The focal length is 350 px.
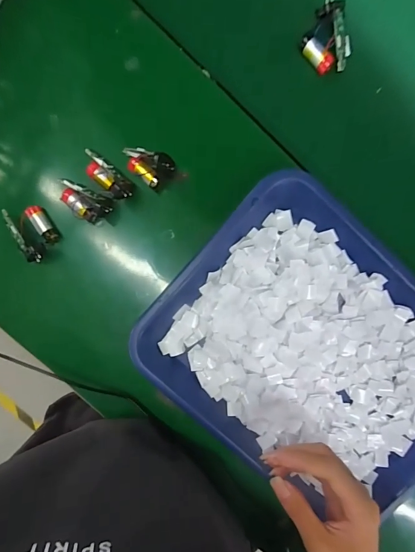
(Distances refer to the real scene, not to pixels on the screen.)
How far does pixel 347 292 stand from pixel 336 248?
4.6 centimetres

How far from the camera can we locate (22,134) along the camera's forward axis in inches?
22.39

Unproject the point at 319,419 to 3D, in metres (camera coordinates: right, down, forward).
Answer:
(0.123, 0.157, 0.355)

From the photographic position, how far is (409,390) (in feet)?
1.19

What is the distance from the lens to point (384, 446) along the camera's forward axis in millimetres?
364

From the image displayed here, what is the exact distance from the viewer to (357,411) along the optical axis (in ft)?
1.19

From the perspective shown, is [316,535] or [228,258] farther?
[228,258]

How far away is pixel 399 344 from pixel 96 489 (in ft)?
1.06

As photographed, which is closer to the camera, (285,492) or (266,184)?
(285,492)

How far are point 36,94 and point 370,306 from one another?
1.773ft

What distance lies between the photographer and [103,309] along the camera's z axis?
2.698 ft

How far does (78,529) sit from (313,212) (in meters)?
0.33

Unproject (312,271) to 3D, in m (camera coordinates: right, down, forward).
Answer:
(0.107, -0.001, 0.360)

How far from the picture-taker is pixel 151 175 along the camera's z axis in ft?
1.21

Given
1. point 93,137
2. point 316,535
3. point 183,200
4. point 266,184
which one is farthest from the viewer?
point 183,200

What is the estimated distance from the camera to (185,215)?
28.08 inches

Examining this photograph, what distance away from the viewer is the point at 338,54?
377 mm

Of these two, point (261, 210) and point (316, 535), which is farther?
point (261, 210)

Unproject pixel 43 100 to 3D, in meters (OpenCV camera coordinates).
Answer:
(-0.240, -0.248, 0.564)

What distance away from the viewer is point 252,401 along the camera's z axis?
361 millimetres

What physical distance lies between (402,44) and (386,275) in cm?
42.4

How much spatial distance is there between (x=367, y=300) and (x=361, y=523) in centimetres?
20.9

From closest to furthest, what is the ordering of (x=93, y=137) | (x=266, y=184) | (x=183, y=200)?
(x=266, y=184) < (x=93, y=137) < (x=183, y=200)
